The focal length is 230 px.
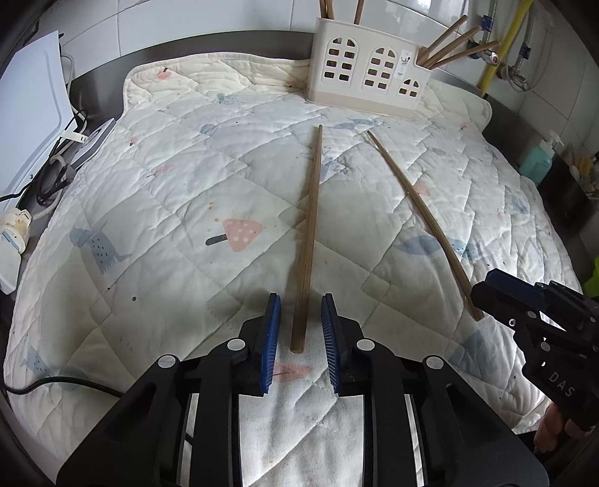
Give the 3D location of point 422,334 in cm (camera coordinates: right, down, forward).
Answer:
(7.5, 5.7, 12.2)

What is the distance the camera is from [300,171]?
0.640 ft

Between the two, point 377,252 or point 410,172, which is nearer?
point 377,252

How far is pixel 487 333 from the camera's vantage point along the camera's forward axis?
0.396 feet

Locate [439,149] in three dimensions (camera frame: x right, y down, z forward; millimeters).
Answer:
(203, -137, 277)

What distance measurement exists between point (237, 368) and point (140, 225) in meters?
0.14

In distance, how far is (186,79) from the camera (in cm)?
28.1

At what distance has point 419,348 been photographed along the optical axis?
0.381 ft

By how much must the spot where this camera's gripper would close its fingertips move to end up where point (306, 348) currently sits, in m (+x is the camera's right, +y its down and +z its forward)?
(0.003, 0.021, -0.018)

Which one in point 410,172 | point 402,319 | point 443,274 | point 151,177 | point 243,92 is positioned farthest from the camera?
point 243,92

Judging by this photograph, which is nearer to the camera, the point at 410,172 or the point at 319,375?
the point at 319,375

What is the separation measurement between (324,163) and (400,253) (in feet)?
0.36

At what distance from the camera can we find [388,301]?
13.4 centimetres

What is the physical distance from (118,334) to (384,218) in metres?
0.20

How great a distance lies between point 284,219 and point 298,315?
0.07 m

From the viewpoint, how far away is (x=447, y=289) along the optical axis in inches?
5.56

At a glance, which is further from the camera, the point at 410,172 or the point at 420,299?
the point at 410,172

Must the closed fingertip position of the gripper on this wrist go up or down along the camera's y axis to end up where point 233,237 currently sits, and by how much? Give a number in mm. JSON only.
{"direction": "up", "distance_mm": 38}

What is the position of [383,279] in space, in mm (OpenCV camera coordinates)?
(54, 24, 143)

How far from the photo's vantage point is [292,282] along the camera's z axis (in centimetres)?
13.3

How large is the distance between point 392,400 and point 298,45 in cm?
43.1

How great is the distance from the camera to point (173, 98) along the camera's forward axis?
11.37 inches

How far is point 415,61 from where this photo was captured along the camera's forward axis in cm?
23.6

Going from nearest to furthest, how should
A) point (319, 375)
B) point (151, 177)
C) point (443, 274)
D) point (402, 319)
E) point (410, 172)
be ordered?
point (319, 375), point (402, 319), point (443, 274), point (151, 177), point (410, 172)

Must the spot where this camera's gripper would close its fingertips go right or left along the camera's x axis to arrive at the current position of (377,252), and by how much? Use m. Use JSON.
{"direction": "right", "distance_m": 0.053}

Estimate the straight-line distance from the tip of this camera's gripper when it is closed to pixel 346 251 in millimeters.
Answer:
47

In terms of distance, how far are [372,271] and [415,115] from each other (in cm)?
37.3
